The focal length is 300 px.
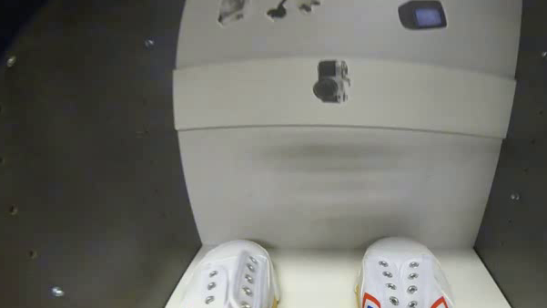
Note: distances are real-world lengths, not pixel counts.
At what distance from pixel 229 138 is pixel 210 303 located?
0.576 ft

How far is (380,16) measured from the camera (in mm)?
238

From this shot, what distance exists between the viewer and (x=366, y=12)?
241mm

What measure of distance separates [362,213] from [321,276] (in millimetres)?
87

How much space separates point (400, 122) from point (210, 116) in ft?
0.61

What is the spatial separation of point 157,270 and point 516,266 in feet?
1.14

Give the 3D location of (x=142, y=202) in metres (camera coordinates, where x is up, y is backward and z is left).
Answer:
(-0.042, -0.261, 0.127)

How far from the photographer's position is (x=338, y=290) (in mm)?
249

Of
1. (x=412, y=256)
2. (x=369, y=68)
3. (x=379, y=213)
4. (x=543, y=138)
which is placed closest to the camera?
(x=543, y=138)

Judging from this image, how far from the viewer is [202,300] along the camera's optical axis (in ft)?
0.71

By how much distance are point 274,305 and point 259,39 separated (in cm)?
28.0

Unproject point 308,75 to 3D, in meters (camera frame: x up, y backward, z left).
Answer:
(0.083, -0.268, -0.027)

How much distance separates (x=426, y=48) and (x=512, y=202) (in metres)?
0.19

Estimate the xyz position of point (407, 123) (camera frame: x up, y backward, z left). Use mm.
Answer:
(36, -256, -120)

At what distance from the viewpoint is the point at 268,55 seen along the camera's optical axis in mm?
273

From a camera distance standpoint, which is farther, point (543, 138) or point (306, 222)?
point (306, 222)

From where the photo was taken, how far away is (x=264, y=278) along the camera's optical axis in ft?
0.79

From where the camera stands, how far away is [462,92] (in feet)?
0.77

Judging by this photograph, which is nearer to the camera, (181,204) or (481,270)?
(481,270)

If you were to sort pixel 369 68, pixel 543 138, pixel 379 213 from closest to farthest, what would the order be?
pixel 543 138 < pixel 369 68 < pixel 379 213

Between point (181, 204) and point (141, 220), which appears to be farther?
point (181, 204)

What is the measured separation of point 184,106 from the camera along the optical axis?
0.31 m

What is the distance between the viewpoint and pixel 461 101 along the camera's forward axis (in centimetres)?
23.6
